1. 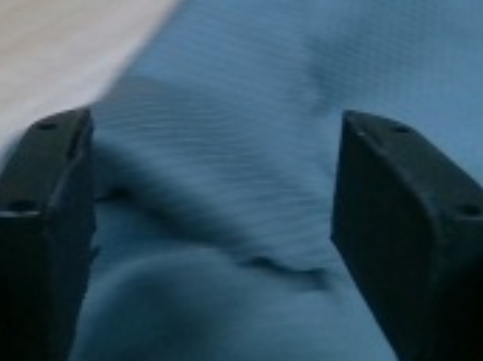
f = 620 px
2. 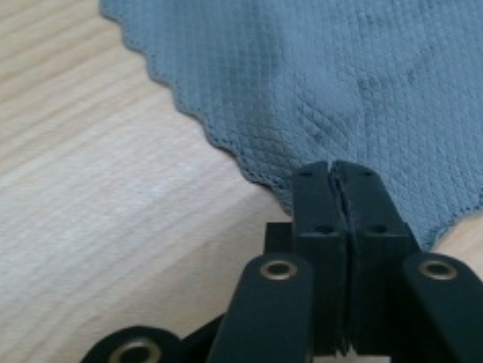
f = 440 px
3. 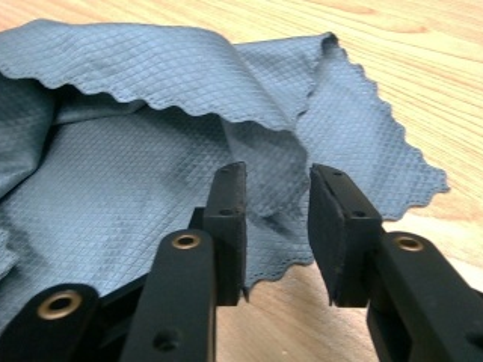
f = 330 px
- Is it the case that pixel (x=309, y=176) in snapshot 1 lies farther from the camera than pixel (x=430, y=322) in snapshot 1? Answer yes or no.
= Yes.
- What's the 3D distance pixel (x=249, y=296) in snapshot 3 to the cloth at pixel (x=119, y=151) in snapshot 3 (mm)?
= 90
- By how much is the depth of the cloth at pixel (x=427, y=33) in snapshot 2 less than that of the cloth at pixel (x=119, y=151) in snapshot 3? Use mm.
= 22
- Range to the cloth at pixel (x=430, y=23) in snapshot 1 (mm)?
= 198
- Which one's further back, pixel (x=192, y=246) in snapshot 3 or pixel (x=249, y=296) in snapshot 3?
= pixel (x=249, y=296) in snapshot 3
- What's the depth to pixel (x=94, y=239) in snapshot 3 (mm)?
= 135
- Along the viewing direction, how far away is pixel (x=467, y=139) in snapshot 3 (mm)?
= 145
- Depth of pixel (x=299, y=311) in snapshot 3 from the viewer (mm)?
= 115
